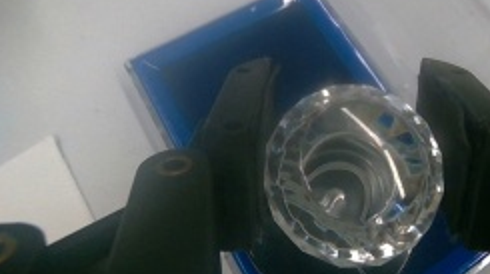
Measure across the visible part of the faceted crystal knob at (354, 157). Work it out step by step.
Actual span: about 3.3 cm
Endpoints: (354, 87), (354, 265)
Apparent span = 265 - 87 = 178 px
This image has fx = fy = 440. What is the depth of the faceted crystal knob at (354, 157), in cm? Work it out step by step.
Distance from the camera = focal length * actual span / apparent span = 440 * 3.3 / 178 = 8.2 cm
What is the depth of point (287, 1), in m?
0.19
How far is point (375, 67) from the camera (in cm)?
17.9
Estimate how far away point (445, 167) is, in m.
0.09
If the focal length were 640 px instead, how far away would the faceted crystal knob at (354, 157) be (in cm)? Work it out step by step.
Distance from the camera = focal length * actual span / apparent span = 640 * 3.3 / 178 = 11.9 cm
